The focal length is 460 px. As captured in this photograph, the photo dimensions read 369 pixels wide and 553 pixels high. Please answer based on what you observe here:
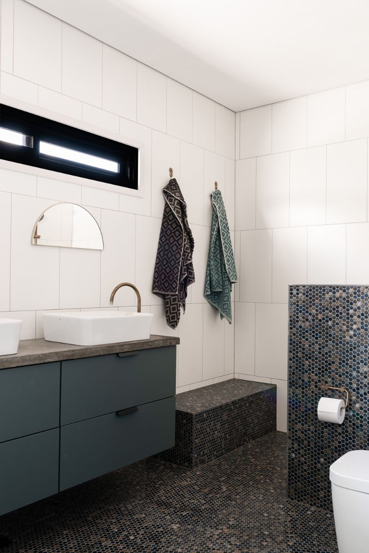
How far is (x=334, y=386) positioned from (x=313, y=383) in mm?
115

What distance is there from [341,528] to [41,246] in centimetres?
188

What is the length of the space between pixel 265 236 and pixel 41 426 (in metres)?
2.49

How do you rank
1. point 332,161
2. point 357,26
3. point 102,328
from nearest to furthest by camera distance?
point 102,328 → point 357,26 → point 332,161

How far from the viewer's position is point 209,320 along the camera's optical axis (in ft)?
11.9

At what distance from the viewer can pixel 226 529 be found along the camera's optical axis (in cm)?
215

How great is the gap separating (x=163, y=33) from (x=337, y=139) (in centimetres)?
150

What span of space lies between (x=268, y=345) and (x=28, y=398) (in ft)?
7.64

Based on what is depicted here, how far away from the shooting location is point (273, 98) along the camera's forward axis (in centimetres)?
366

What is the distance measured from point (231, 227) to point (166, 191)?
95cm

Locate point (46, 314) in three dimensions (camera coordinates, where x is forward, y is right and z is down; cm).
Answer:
(230, -70, 19)

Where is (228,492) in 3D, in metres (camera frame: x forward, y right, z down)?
(2.52, 0.25, 1.20)

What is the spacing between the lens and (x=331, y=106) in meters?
3.44

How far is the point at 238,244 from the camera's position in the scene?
3943 millimetres

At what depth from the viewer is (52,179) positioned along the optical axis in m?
2.46

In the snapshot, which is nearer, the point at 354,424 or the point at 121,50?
the point at 354,424

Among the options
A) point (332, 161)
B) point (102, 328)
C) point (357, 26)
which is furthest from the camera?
point (332, 161)

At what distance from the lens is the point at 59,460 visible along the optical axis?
6.36 feet

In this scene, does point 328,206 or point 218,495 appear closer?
point 218,495

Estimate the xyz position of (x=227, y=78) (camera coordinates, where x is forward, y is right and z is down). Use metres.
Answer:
(3.32, 0.31, -1.44)

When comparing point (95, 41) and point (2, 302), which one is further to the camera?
point (95, 41)

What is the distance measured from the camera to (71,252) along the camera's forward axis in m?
2.56

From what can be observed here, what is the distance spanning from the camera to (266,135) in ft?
12.5
